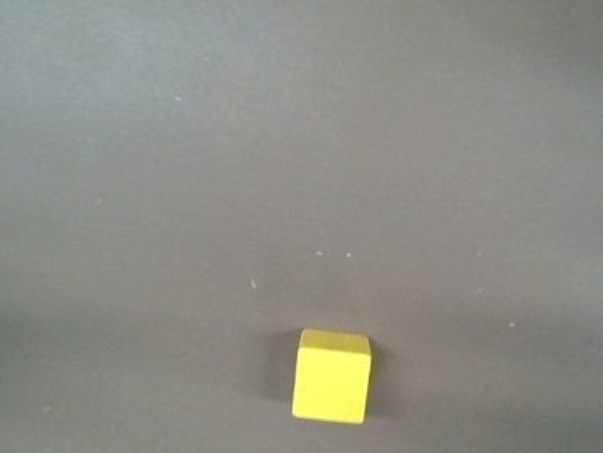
Please report the distance between the lens and the block located at (333, 376).

406 millimetres

How far off is the point at (458, 125) from whoever took this picture?

428 millimetres

how far away is the point at (225, 300) from the camera in this shot

458 millimetres

Looking at this photo, what's the depth of the point at (534, 425)?

445 millimetres

how far the block located at (333, 376) from the point at (49, 257)

232 millimetres

How much more depth does the point at (49, 257) have than the point at (358, 354)?

65 millimetres

